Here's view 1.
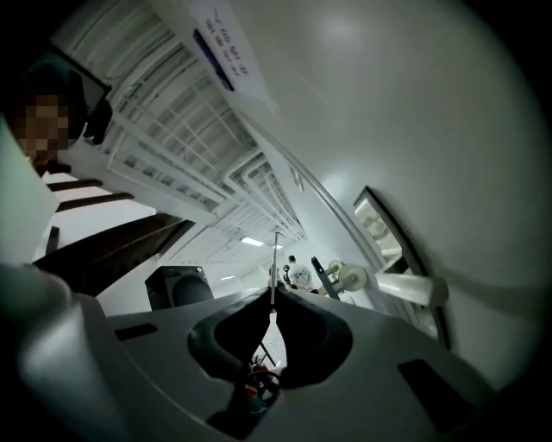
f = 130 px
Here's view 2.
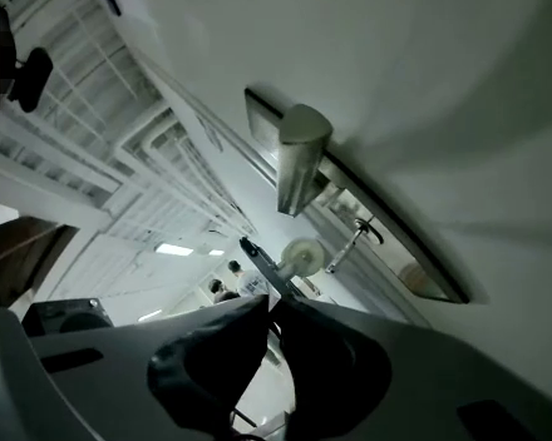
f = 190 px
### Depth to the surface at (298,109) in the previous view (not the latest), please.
approximately 7.1 in

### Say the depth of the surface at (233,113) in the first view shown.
approximately 41.4 in

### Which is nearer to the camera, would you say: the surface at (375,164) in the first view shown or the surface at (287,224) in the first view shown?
the surface at (375,164) in the first view shown

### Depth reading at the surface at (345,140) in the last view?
approximately 5.5 in

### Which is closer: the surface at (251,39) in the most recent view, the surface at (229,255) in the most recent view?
the surface at (251,39) in the most recent view

